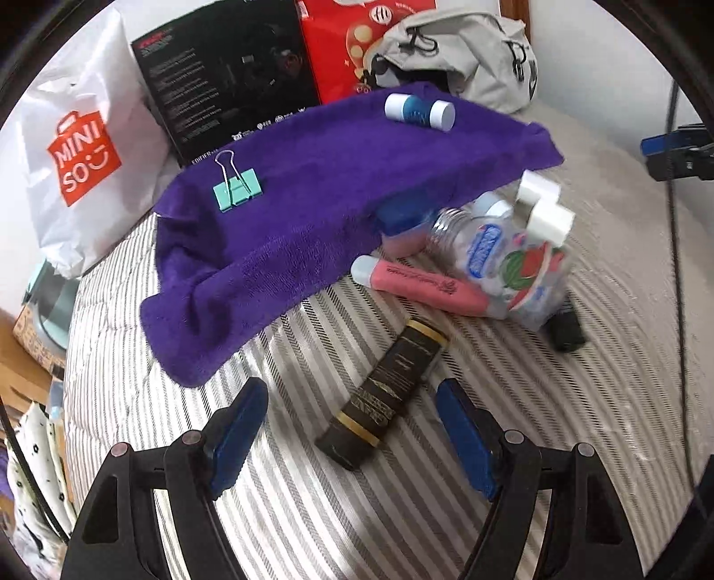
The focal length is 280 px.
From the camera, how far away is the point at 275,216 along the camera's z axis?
20.0 centimetres

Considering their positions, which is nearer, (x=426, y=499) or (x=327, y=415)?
(x=426, y=499)

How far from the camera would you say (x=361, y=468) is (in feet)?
0.352

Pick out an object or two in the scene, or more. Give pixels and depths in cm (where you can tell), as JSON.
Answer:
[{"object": "blue-and-white cylinder", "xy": [420, 112], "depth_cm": 23.3}, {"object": "purple towel", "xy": [313, 192], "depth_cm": 20.9}, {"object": "striped bed", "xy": [558, 402], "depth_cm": 10.3}, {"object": "pink tube", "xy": [424, 286], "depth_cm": 14.0}, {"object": "clear watermelon-print bottle", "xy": [504, 254]}, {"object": "teal binder clip", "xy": [237, 188], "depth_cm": 21.4}]

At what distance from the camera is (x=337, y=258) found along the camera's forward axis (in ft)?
0.500

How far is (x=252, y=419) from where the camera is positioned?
9.3 cm

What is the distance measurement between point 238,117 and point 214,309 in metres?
0.305

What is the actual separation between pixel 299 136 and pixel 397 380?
28.1 cm

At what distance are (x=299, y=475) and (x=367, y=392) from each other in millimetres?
52

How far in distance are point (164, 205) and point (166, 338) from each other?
178mm

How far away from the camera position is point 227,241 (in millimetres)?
195

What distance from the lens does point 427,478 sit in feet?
0.329

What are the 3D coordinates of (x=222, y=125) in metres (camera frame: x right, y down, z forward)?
(-0.173, -0.245, 0.275)

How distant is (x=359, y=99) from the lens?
264 mm

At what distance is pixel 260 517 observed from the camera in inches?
3.88

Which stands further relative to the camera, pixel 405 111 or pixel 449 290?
pixel 405 111

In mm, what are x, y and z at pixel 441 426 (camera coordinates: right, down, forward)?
(40, 53, 112)

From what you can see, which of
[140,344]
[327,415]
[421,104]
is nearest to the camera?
[327,415]
